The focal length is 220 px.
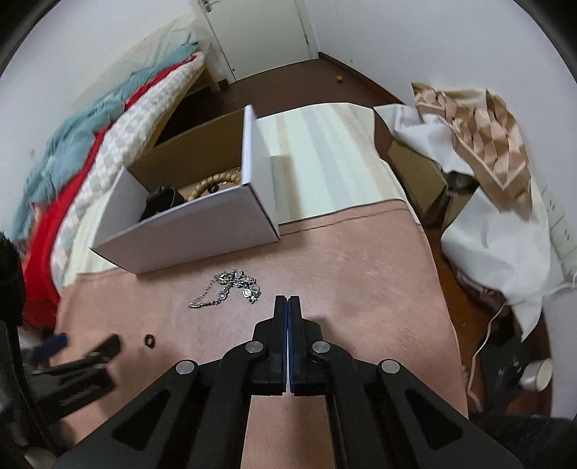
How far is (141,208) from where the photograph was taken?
23.7cm

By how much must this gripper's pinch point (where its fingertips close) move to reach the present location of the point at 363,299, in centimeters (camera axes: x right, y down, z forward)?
(5.3, 0.2, 1.8)

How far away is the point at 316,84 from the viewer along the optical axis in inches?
49.37

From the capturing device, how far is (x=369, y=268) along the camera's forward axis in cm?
15.7

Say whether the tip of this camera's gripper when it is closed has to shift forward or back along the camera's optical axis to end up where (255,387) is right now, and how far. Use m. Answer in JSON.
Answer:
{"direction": "back", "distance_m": 0.070}

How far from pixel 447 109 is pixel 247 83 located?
1752 mm

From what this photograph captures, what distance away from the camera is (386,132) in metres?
0.853

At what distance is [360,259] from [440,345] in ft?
0.297

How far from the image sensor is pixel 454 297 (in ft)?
1.583

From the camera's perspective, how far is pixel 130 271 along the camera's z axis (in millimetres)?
204

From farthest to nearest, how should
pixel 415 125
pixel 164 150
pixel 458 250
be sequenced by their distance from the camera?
pixel 415 125 → pixel 458 250 → pixel 164 150

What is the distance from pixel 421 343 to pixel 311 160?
7.95 inches

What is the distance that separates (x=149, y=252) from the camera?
0.575 ft

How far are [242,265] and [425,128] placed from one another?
2.106 feet

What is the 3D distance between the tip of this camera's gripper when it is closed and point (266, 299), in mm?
40

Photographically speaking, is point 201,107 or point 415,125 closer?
point 415,125

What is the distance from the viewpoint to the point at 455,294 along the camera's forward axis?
1.588 ft

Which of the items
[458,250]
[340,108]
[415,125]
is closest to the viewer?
[340,108]

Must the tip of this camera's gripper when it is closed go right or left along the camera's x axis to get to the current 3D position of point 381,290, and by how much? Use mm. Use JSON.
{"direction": "right", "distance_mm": 66}

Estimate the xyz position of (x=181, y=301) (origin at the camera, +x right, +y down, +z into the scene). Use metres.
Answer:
(-0.096, 0.051, 0.183)

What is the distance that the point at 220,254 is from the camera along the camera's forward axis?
0.639ft

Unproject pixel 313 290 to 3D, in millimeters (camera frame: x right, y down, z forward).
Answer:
(19, 33, 160)

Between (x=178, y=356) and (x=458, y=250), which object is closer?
(x=178, y=356)

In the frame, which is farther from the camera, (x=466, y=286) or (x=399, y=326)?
(x=466, y=286)

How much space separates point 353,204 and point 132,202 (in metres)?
0.252

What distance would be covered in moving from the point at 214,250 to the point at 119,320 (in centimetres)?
15.2

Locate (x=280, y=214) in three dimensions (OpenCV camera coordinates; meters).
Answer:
(-0.006, -0.028, 0.201)
